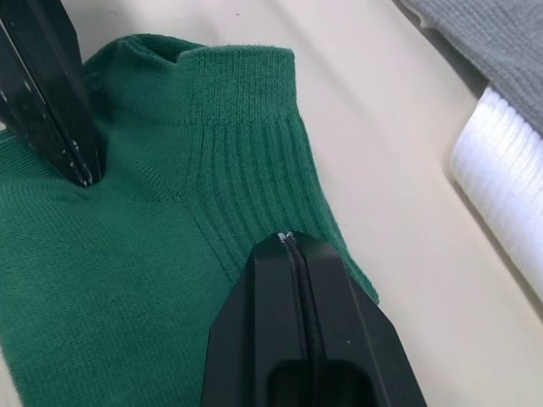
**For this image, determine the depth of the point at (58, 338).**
I'd estimate 0.079 meters.

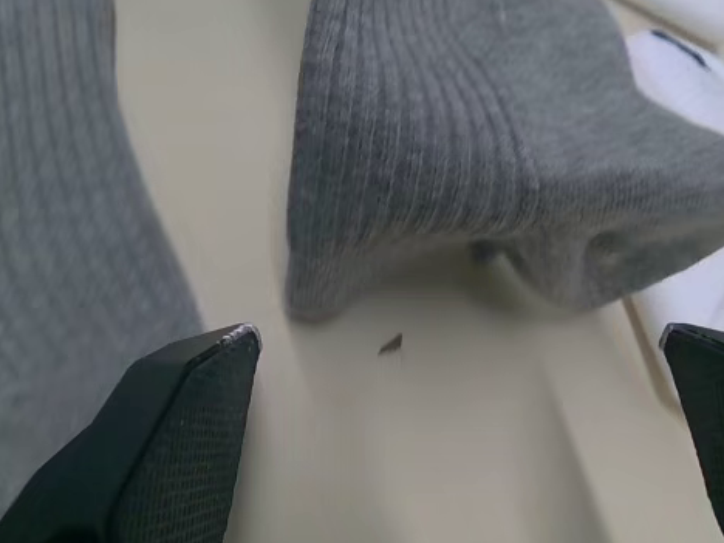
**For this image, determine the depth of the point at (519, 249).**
I'd estimate 0.122 meters.

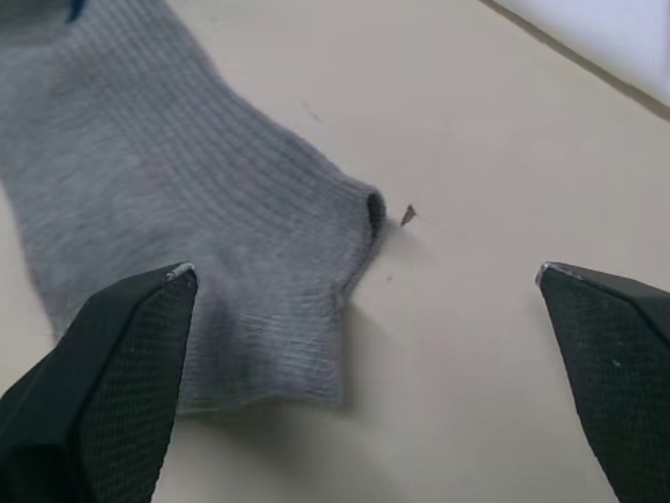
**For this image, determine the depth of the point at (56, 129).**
I'd estimate 0.157 meters.

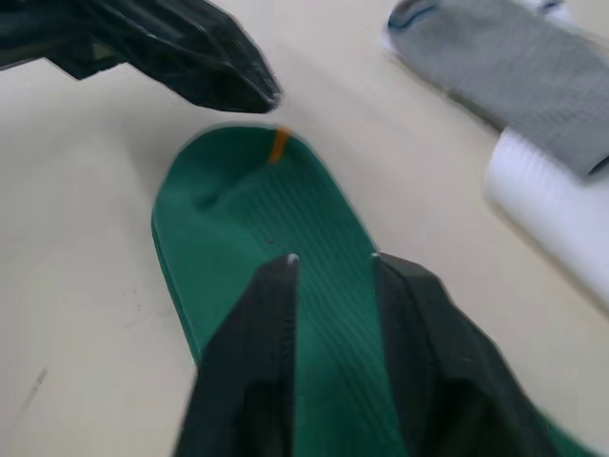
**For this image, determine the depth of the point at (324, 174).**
I'd estimate 0.174 meters.

